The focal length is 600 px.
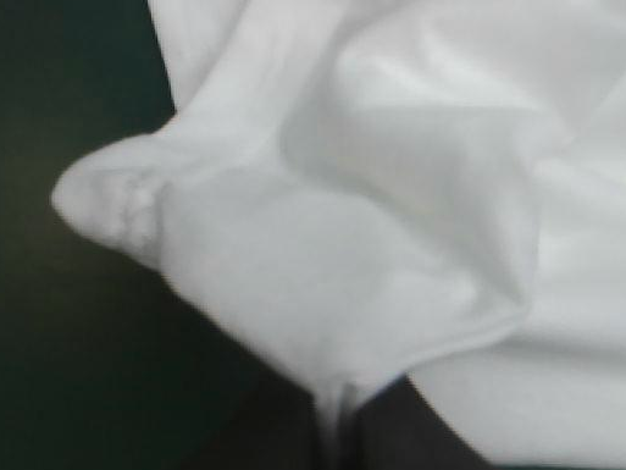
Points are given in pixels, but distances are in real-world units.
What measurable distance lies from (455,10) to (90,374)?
146 mm

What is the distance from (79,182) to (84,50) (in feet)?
0.114

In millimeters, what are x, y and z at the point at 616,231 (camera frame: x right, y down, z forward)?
(79, -1, 155)

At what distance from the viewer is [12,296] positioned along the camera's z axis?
0.178 m

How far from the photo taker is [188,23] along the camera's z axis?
0.514 ft

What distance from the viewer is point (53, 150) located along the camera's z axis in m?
0.166

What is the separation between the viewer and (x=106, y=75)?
0.160 metres

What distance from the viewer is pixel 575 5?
15.3 cm

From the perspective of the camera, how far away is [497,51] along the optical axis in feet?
0.508

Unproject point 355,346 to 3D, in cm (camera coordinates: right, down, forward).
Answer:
(0.7, 1.9, 10.4)

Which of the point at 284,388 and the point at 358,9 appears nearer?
the point at 284,388

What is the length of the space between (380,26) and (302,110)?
30 millimetres

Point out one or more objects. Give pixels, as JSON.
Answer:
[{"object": "cloth", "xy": [435, 186]}]

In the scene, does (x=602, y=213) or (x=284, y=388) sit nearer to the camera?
(x=284, y=388)

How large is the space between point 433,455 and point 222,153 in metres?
0.107

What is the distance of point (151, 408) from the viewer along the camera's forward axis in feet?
0.617

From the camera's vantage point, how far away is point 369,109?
0.154 m
